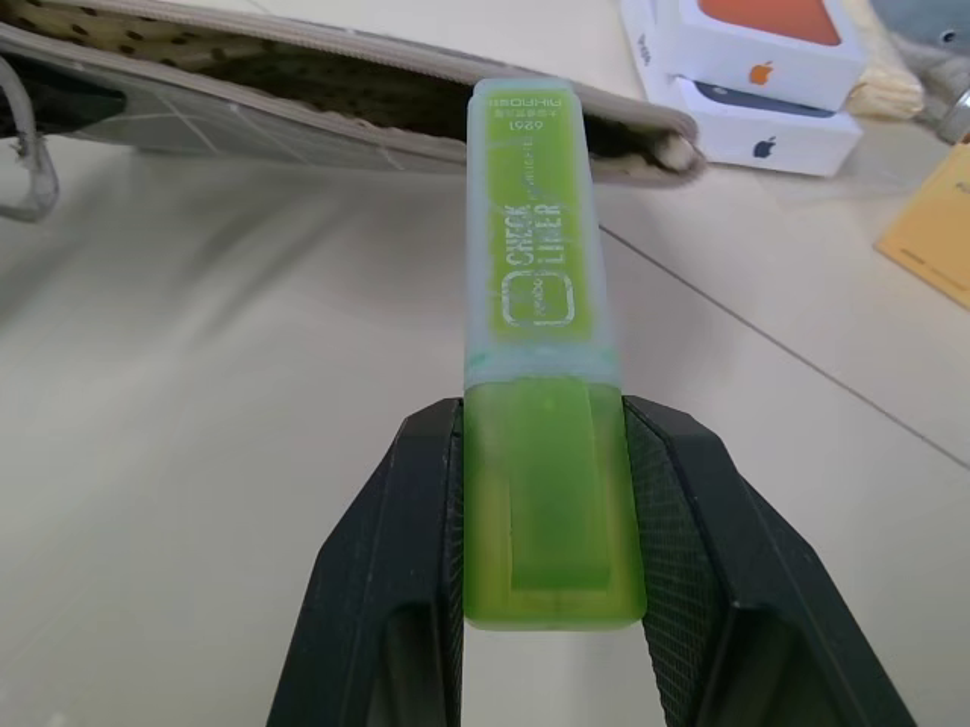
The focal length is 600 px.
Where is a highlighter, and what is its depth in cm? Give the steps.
Location: (543, 364)
Edges: (466, 355), (616, 353)
Size in the image = sqrt((616 - 466)^2 + (355 - 353)^2) = 150 px
Actual size: about 2.4 cm
Distance from the camera = focal length * actual size / size in the image = 600 * 2.4 / 150 = 9.6 cm
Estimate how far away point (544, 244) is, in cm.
10.5
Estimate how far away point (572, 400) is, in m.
0.088
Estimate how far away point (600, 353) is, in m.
0.093
